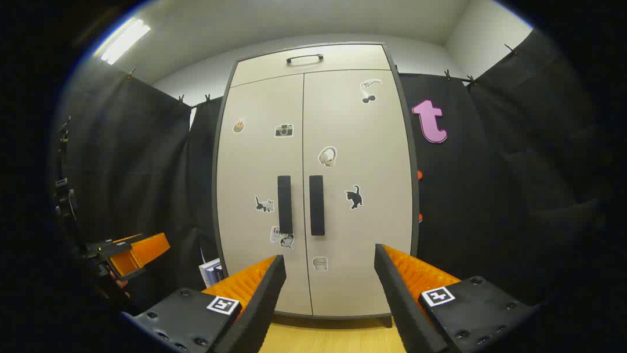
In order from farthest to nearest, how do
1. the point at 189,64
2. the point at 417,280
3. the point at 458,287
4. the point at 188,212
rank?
the point at 189,64 > the point at 188,212 > the point at 417,280 > the point at 458,287

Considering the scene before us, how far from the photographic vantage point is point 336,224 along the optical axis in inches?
16.38

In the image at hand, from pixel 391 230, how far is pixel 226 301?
0.397 m

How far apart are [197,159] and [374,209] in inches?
49.02

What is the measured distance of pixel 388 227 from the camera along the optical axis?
1.278ft

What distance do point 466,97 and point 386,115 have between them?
0.897 metres

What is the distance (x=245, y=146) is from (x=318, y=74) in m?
0.313

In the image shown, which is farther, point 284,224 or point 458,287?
point 284,224

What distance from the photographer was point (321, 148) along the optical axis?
1.443 feet

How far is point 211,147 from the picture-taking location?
1130mm

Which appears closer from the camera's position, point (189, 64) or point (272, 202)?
point (272, 202)

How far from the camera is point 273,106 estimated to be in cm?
48.2

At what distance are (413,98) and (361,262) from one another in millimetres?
1111

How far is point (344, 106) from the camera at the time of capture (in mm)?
440

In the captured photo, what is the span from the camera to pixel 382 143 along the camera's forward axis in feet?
1.342

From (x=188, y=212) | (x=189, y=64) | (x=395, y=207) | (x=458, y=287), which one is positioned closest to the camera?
(x=458, y=287)

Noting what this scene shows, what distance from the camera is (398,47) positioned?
126.2cm

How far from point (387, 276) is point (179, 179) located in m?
1.415

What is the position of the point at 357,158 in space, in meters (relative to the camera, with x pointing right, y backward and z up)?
(0.102, -0.419, 0.048)

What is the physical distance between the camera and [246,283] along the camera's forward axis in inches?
3.94

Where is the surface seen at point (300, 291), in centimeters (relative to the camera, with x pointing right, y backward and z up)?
(-4.2, -42.4, -36.0)

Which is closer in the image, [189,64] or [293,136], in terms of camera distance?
[293,136]

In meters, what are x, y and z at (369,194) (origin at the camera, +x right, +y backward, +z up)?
(0.127, -0.406, -0.047)
